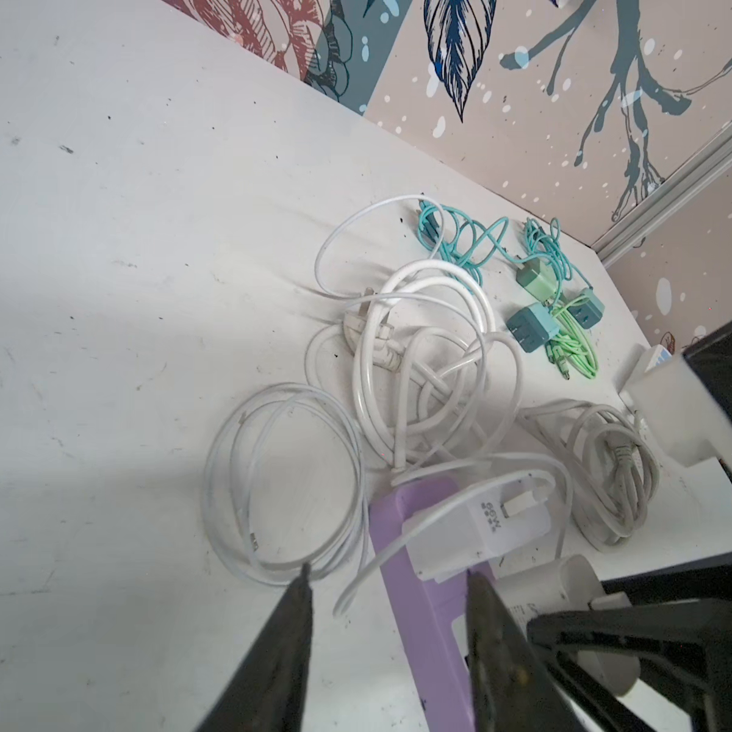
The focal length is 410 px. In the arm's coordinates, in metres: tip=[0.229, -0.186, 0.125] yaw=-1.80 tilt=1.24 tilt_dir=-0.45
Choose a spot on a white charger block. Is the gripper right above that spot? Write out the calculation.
White charger block: pixel (484, 529)
Where the gripper would land: (228, 658)
Error right in the picture ≈ 0.079 m
Error up in the picture ≈ 0.040 m
Picture right, in the arm's axes = (cos(yaw), sin(yaw)) = (cos(-1.80), sin(-1.80)) = (-0.227, -0.974)
Picture up, in the arm's axes = (-sin(yaw), cos(yaw)) = (0.974, -0.227)
Move = error right * picture right + error up * picture up = 0.079 * (-0.227, -0.974) + 0.040 * (0.974, -0.227) = (0.021, -0.086) m
Goal = tip + move = (0.229, -0.186) + (0.021, -0.086) = (0.250, -0.272) m
Length of the move = sqrt(0.021^2 + (-0.086)^2) = 0.089 m
Lined up (within 0.02 m)? 0.089 >= 0.02, so no
